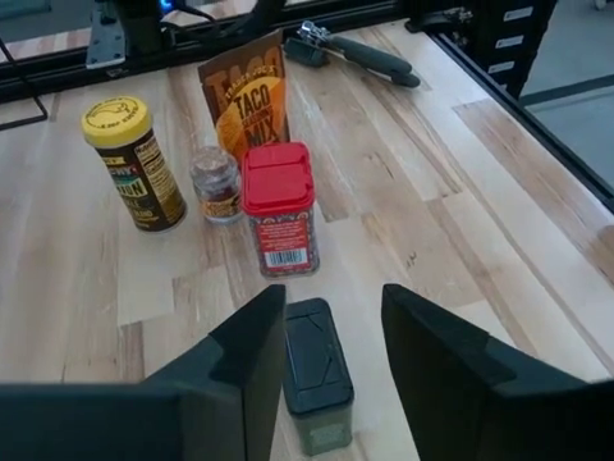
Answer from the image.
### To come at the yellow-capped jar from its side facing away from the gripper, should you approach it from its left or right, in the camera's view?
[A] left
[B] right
[A]

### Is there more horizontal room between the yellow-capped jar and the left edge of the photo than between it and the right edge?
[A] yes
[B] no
[B]

